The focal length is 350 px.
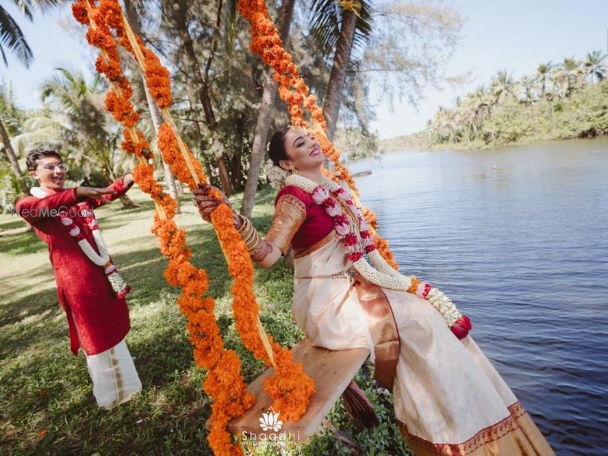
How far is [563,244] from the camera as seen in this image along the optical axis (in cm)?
777

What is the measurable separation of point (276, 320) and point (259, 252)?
9.53ft

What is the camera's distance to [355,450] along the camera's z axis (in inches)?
105

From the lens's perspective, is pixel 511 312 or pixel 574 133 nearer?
pixel 511 312

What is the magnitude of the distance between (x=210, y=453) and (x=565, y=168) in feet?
72.4

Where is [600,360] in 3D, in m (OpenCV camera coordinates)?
(3.37, 1.51, 4.03)

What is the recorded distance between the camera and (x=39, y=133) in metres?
20.6

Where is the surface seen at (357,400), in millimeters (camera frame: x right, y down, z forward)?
(446, 1443, 2916)

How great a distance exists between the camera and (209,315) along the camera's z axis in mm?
1853

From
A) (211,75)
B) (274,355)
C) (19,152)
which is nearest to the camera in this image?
(274,355)

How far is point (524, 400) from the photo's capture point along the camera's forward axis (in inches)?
142

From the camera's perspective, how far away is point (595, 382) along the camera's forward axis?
3.73m

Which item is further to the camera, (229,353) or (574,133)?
(574,133)

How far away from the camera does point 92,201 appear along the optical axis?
123 inches

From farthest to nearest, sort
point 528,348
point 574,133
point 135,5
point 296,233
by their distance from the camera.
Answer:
point 574,133 → point 135,5 → point 528,348 → point 296,233

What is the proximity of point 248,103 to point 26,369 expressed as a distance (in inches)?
491

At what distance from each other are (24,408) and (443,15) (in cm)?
948

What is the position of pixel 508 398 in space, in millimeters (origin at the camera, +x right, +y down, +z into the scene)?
(1294, 1083, 2234)

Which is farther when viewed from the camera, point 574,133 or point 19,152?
point 574,133

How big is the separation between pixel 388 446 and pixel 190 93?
16.3m

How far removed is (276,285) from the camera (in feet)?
20.5

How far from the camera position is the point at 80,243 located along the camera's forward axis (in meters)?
3.03

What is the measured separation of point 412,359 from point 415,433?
0.43m
